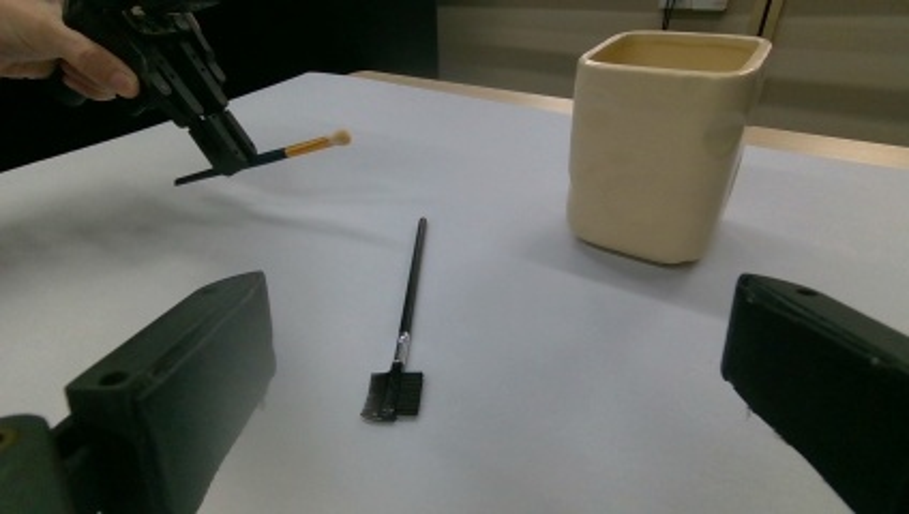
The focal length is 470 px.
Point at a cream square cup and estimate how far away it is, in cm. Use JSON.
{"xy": [667, 84], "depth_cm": 21.1}
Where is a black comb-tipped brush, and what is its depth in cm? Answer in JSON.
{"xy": [395, 386], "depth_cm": 21.4}
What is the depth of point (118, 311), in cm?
27.8
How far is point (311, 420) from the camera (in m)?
0.206
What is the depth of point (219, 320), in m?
0.069
